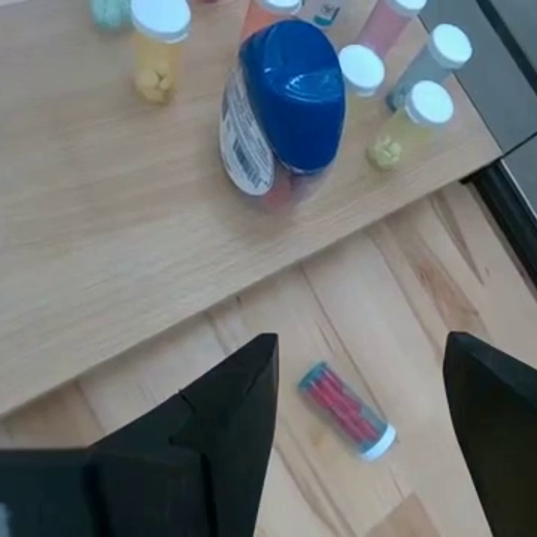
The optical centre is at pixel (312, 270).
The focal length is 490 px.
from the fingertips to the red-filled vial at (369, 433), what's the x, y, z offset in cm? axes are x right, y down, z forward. [2.0, 7.9, 18.2]
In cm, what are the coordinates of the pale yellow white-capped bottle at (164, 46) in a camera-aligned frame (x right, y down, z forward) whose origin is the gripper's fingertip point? [-8.4, -12.4, 12.0]
